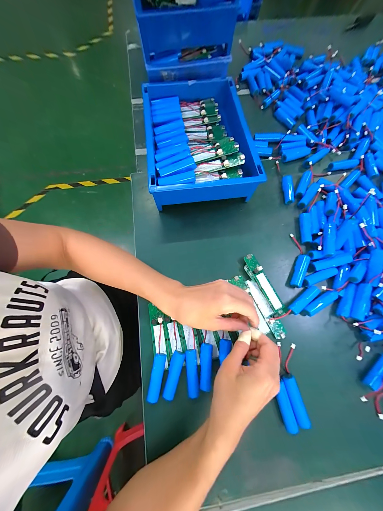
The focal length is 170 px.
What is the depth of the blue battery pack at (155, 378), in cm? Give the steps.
Edge pixels: (161, 353), (151, 404)
Physical size ≈ 8.5 cm
Apparent size = √((161 - 151)² + (404 - 353)²) = 52 px
Depth = focal length × physical size / apparent size = 170 × 8.5 / 52 = 27.8 cm
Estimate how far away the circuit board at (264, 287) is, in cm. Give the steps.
Edge pixels: (244, 257), (283, 312)
Physical size ≈ 13.2 cm
Apparent size = √((283 - 244)² + (312 - 257)²) = 67 px
Depth = focal length × physical size / apparent size = 170 × 13.2 / 67 = 33.5 cm
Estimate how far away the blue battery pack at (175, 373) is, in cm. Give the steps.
Edge pixels: (180, 351), (166, 400)
Physical size ≈ 8.4 cm
Apparent size = √((180 - 166)² + (400 - 351)²) = 51 px
Depth = focal length × physical size / apparent size = 170 × 8.4 / 51 = 28.0 cm
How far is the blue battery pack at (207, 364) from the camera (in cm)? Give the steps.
Edge pixels: (206, 343), (205, 392)
Physical size ≈ 8.2 cm
Apparent size = √((206 - 205)² + (392 - 343)²) = 49 px
Depth = focal length × physical size / apparent size = 170 × 8.2 / 49 = 28.4 cm
